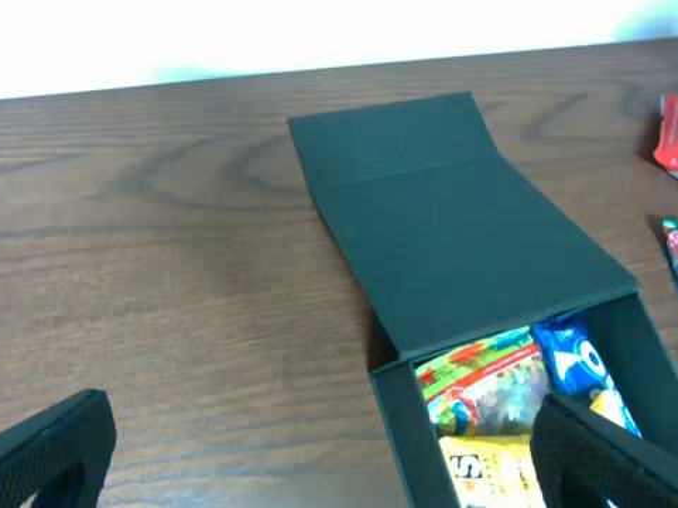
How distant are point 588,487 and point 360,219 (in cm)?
31.4

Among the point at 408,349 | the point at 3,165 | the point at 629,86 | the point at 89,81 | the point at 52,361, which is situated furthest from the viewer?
the point at 629,86

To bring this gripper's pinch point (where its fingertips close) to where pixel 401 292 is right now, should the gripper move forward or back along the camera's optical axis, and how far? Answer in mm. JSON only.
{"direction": "forward", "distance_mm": 232}

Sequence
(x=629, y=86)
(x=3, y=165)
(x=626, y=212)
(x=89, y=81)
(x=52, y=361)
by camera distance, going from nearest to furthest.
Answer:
(x=52, y=361), (x=3, y=165), (x=89, y=81), (x=626, y=212), (x=629, y=86)

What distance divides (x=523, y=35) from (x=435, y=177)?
23.0 centimetres

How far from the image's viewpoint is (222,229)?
381 mm

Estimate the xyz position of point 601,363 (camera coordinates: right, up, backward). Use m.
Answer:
(0.206, -0.086, -0.366)

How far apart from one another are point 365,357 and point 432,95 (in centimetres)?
28.1

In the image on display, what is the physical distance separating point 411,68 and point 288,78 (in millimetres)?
133

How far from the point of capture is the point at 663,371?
1.107ft

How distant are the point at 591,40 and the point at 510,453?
0.502 meters

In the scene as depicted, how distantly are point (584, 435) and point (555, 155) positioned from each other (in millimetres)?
464

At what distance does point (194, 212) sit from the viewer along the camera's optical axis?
38.1cm

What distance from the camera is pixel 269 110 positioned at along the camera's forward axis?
0.431 m

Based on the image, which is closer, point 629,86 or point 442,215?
point 442,215

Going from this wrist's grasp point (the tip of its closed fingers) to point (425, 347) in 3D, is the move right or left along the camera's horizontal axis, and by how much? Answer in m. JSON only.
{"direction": "right", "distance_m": 0.060}

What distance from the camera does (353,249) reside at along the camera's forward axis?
358mm

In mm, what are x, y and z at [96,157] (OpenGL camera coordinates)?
(-205, 82, -379)

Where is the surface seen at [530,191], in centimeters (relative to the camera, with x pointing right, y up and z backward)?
(17.3, 5.7, -42.3)

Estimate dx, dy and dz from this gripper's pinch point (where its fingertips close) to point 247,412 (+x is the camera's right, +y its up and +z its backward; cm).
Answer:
(-6.3, -8.4, -24.2)

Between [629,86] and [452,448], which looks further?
[629,86]

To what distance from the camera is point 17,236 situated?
1.128 ft

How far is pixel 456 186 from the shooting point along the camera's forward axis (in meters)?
0.422

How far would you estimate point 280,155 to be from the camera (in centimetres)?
41.6

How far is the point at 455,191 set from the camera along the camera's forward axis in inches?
16.41

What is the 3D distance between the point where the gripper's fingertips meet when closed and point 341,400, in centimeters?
27.2

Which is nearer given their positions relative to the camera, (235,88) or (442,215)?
(442,215)
